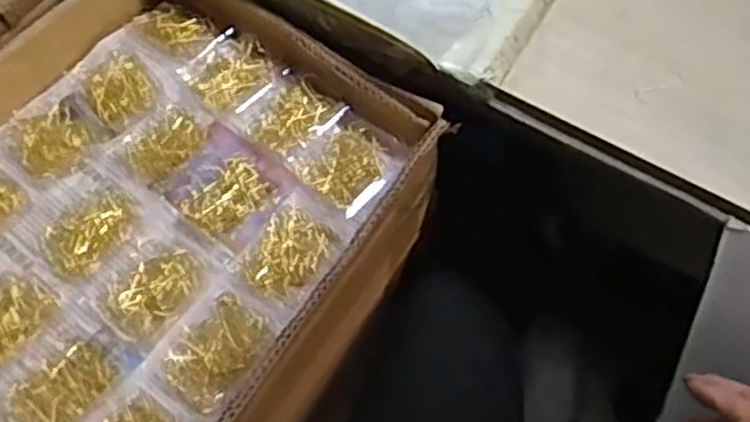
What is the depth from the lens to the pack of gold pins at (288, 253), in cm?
50.8
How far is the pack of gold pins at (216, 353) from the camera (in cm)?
46.8
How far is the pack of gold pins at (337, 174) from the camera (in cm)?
54.4
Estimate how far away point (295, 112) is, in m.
0.558
